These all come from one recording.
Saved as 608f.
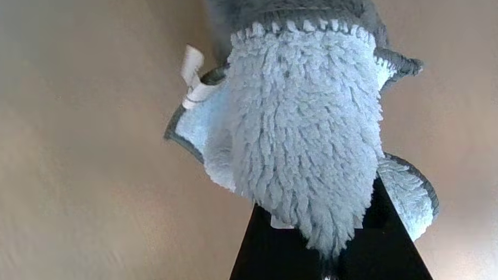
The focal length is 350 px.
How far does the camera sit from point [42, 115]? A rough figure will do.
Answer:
24cm
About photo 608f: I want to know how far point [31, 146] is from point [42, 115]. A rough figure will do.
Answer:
2cm
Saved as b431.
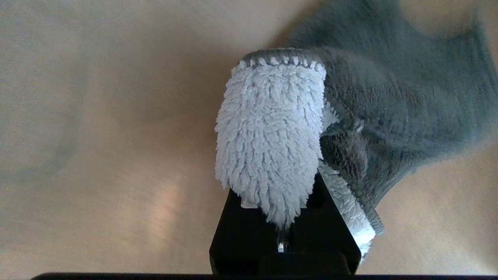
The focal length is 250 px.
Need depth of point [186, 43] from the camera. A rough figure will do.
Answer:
16cm
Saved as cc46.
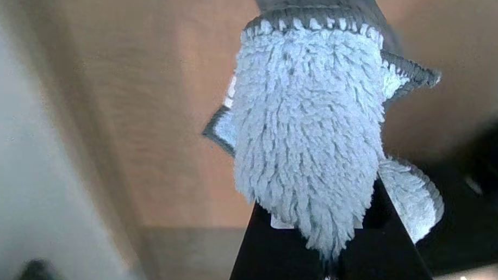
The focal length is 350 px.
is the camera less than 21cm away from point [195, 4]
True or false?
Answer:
false
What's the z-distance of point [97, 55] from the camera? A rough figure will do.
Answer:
45cm
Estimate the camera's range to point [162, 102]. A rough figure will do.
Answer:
50cm
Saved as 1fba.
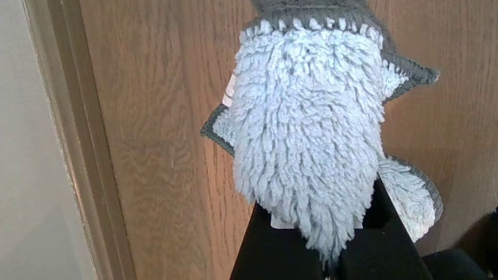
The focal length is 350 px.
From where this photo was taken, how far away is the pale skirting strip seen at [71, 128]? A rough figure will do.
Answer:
45cm
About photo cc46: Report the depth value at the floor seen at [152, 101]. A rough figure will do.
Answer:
49cm
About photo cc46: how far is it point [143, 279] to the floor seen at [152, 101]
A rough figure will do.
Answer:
43cm
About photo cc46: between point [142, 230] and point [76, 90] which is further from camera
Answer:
point [142, 230]
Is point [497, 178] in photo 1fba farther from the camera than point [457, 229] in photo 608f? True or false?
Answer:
true
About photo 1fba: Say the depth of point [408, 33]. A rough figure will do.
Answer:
41cm
